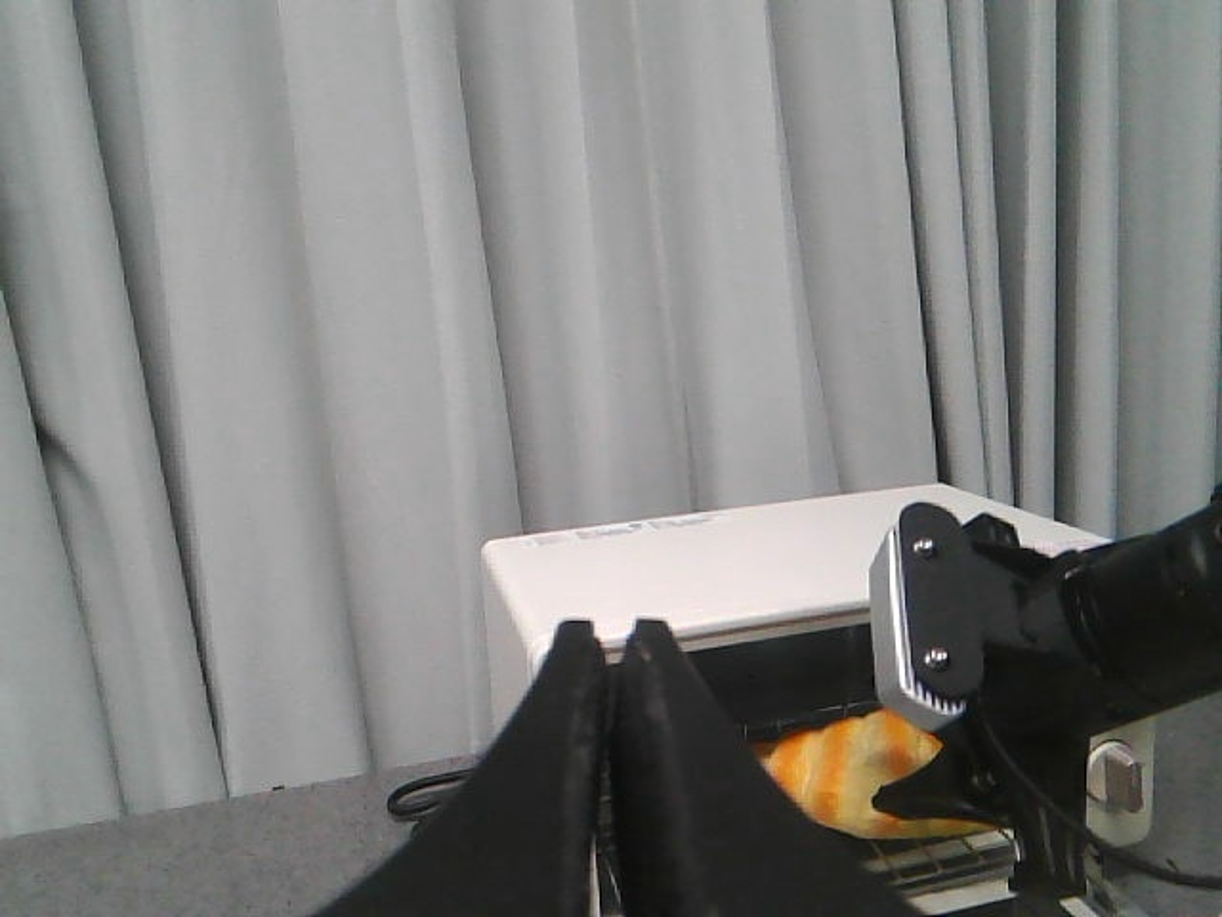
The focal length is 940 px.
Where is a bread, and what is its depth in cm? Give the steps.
Position in the image: (833, 768)
Edge pixels: (875, 713), (875, 837)
Size in the image = 837 − 713 = 124 px
True size ≈ 6.2 cm
Distance = focal length × true size / size in the image = 940 × 6.2 / 124 = 47.0 cm
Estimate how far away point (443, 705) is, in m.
0.765
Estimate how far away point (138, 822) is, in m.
0.685
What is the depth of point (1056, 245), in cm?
86.9
